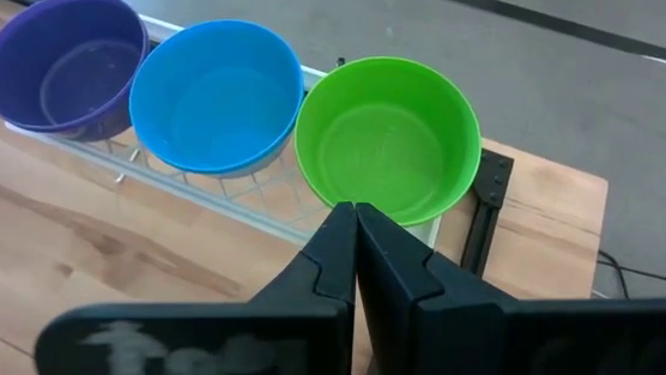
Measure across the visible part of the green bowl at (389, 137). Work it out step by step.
Physical size ~ 12.0 cm
Edge pixels: (300, 114), (478, 162)
Size in the image = sqrt((478 - 300)**2 + (162 - 114)**2) = 184 px
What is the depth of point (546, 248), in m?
0.413
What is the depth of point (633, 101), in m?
1.432
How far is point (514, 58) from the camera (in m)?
1.509
